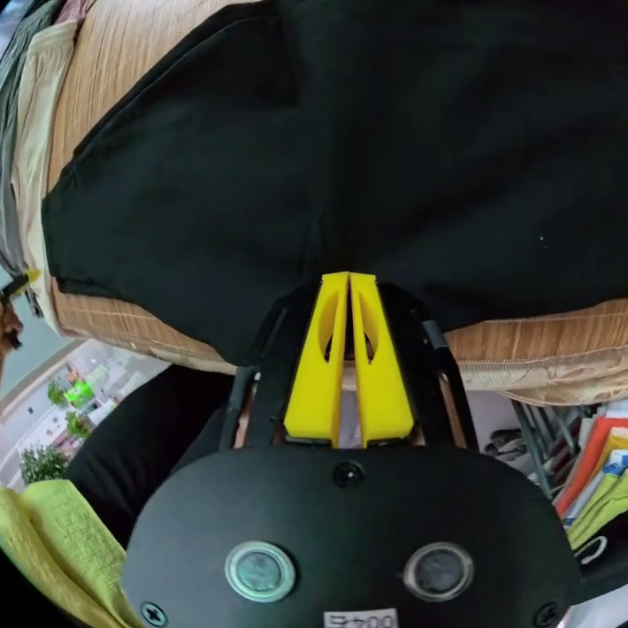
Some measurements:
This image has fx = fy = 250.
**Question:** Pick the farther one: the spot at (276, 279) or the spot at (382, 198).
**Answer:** spot at (276, 279)

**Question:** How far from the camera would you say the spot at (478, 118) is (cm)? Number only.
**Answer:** 8.9

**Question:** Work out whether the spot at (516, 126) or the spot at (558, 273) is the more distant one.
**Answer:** spot at (558, 273)

